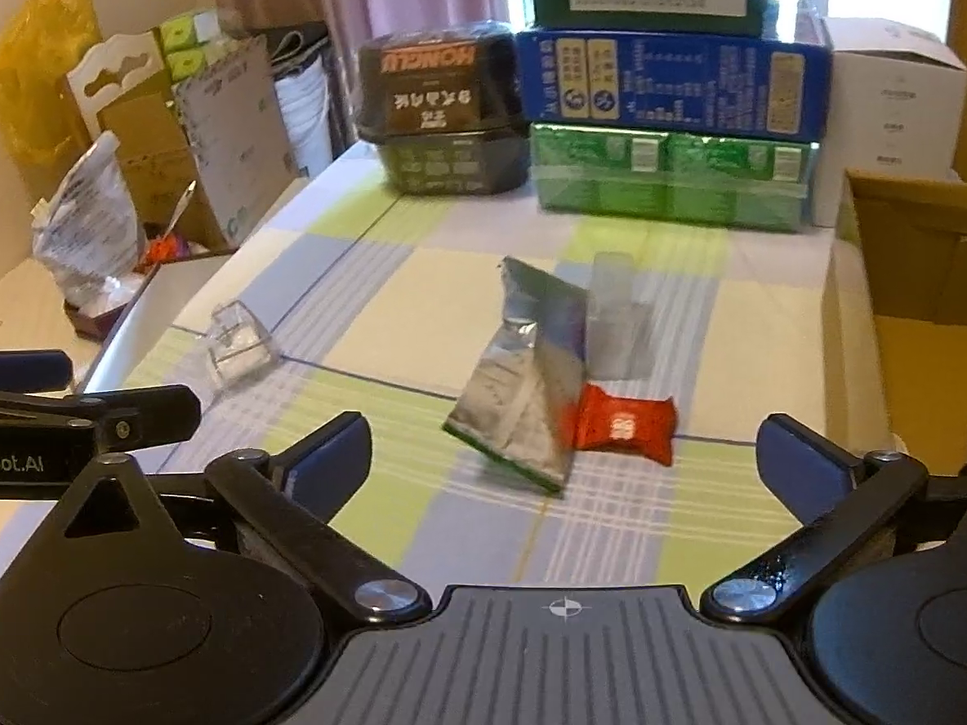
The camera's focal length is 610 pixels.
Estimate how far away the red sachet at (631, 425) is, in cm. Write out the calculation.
True size ≈ 6.2 cm
Edges: (578, 415), (673, 433)
Size in the image = √((673 − 578)² + (433 − 415)²) = 97 px
Depth = focal length × true size ÷ size in the image = 610 × 6.2 ÷ 97 = 39.0 cm
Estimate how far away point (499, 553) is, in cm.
32.0
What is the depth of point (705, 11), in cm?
45.2
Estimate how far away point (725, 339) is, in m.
0.448
